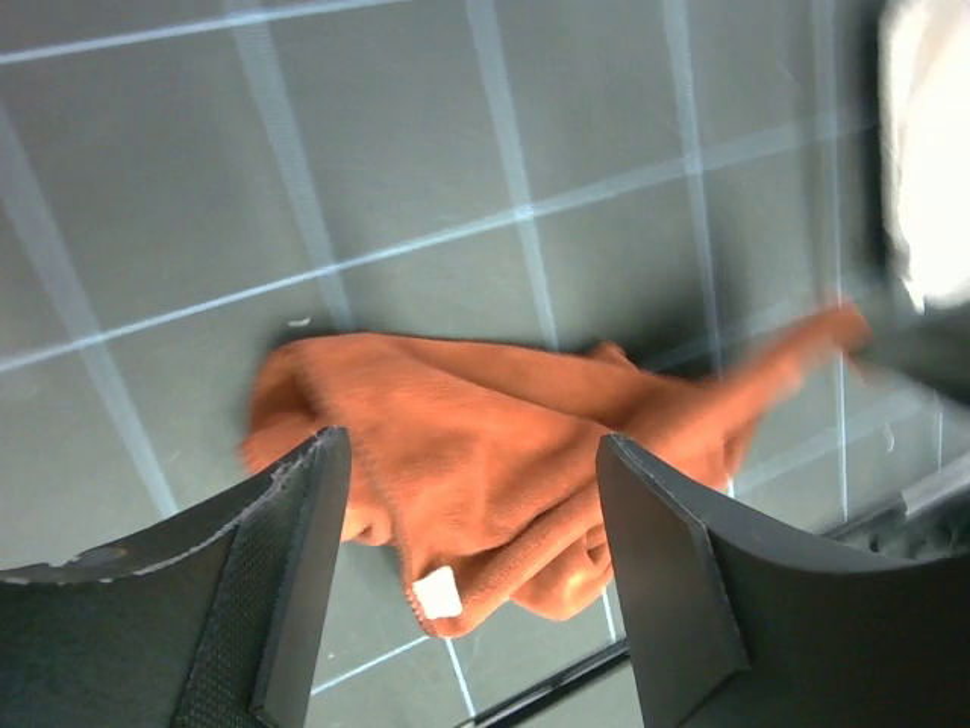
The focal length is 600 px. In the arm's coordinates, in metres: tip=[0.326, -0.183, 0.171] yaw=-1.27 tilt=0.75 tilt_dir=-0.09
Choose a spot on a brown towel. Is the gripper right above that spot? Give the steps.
Brown towel: at (476, 436)
Going straight down, the gripper lands at: (379, 356)
Error right in the picture ~ 0.045 m
Error up in the picture ~ -0.041 m
Picture right, in the arm's axes = (cos(yaw), sin(yaw)) = (cos(-1.27), sin(-1.27)) = (0.296, -0.955)
Picture up, in the arm's axes = (-sin(yaw), cos(yaw)) = (0.955, 0.296)
Move = error right * picture right + error up * picture up = 0.045 * (0.296, -0.955) + (-0.041) * (0.955, 0.296) = (-0.026, -0.055) m
New position = tip + move = (0.326, -0.183) + (-0.026, -0.055) = (0.300, -0.238) m
Distance to move = sqrt((-0.026)**2 + (-0.055)**2) = 0.061 m
Lined up (within 0.02 m)? 0.061 >= 0.02, so no
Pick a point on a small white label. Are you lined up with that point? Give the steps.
Small white label: at (435, 590)
Going straight down, the gripper lands at: (379, 356)
Error right in the picture ~ 0.025 m
Error up in the picture ~ -0.120 m
Picture right, in the arm's axes = (cos(yaw), sin(yaw)) = (cos(-1.27), sin(-1.27)) = (0.296, -0.955)
Picture up, in the arm's axes = (-sin(yaw), cos(yaw)) = (0.955, 0.296)
Move = error right * picture right + error up * picture up = 0.025 * (0.296, -0.955) + (-0.120) * (0.955, 0.296) = (-0.107, -0.059) m
New position = tip + move = (0.326, -0.183) + (-0.107, -0.059) = (0.219, -0.242) m
Distance to move = sqrt((-0.107)**2 + (-0.059)**2) = 0.122 m
Lined up (within 0.02 m)? 0.122 >= 0.02, so no
